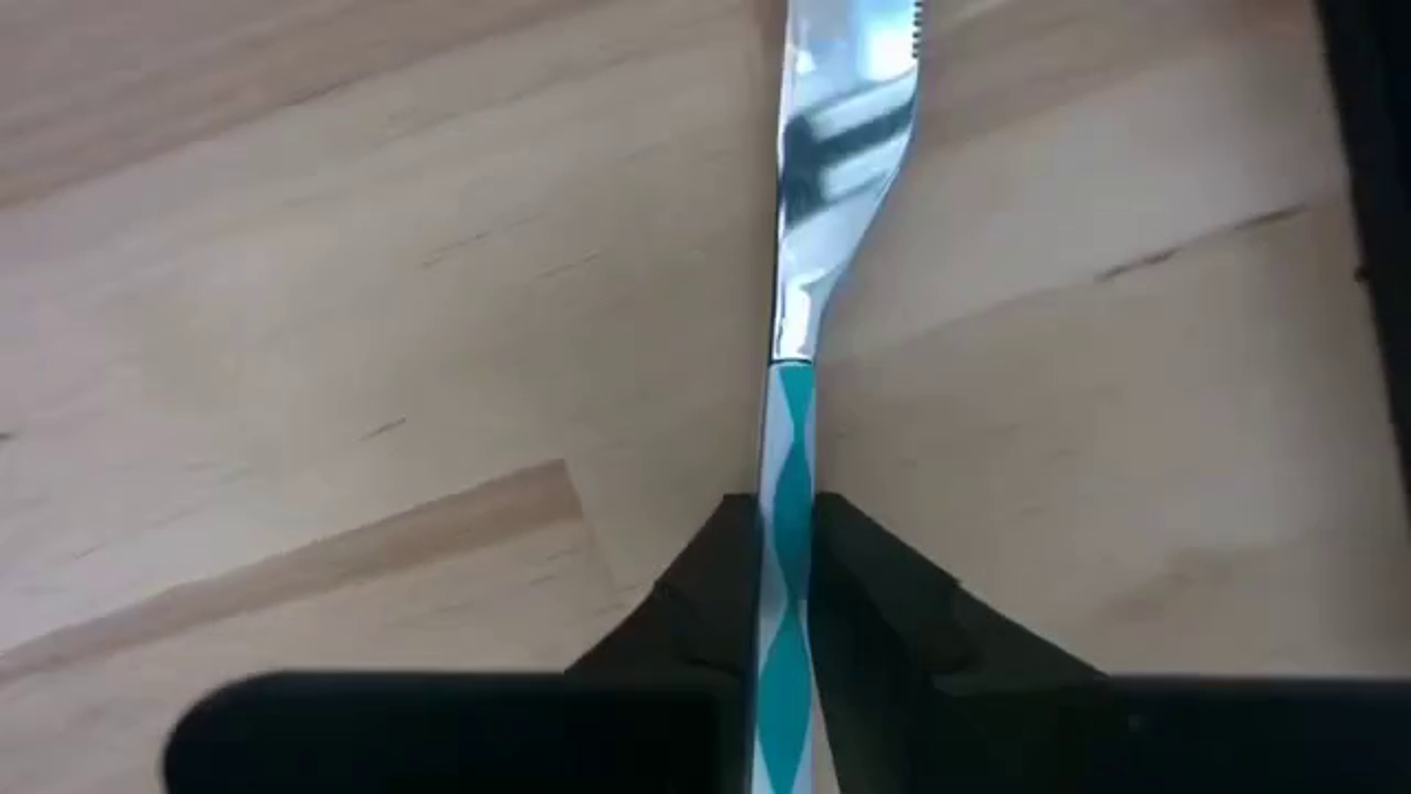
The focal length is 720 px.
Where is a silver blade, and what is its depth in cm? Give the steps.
Location: (849, 43)
Opposite edges: (779, 178), (892, 181)
Apparent size = sqrt((892 - 779)^2 + (181 - 178)^2) = 113 px
Real size ≈ 1.6 cm
Distance = focal length * real size / apparent size = 720 * 1.6 / 113 = 10.2 cm
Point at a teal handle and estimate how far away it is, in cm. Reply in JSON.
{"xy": [785, 455], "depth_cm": 10.1}
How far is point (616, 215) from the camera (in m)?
0.104
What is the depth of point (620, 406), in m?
0.109
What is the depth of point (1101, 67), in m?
0.103
